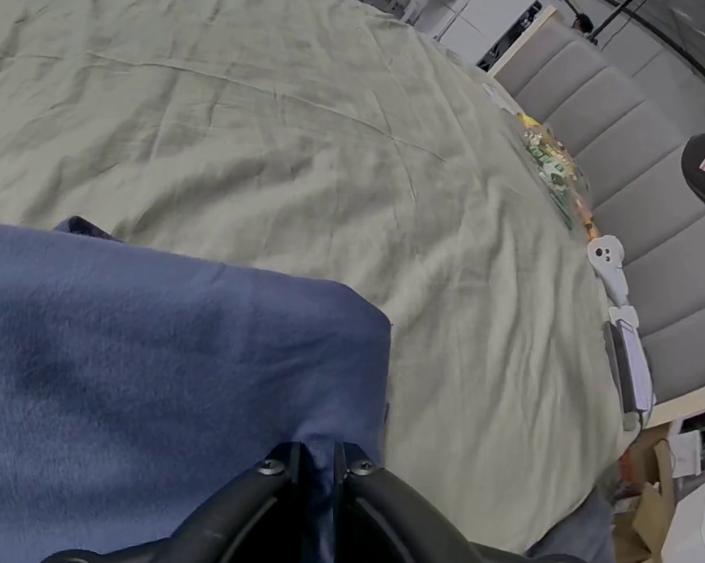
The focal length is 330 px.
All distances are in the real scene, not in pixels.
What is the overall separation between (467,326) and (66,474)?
0.240 metres

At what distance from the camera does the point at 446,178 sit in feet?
1.043

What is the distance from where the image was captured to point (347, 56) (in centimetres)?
37.1

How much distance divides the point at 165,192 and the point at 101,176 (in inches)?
1.51

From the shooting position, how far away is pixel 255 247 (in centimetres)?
16.3

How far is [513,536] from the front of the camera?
161mm

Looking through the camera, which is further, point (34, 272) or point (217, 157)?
point (217, 157)

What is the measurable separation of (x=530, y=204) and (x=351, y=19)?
0.477 meters

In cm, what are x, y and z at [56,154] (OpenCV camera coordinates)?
(-16.0, -7.5, 12.2)

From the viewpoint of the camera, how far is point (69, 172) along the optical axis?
4.84 inches

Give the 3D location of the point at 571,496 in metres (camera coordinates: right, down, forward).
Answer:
(0.204, 0.186, 0.210)

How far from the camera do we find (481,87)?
0.727 meters

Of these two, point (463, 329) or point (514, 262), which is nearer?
point (463, 329)

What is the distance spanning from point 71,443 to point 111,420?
19mm

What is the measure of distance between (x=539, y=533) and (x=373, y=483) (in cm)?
21.5

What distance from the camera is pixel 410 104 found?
381 millimetres

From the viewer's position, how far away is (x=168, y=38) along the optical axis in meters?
0.216

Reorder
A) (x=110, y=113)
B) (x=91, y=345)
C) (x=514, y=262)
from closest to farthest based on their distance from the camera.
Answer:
(x=91, y=345) → (x=110, y=113) → (x=514, y=262)

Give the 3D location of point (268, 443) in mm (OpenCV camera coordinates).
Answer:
(-30, 60, 107)

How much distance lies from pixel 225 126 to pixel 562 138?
3.028ft

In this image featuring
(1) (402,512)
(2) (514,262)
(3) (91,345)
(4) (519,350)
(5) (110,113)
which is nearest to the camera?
(1) (402,512)

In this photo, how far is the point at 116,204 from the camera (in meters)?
0.131
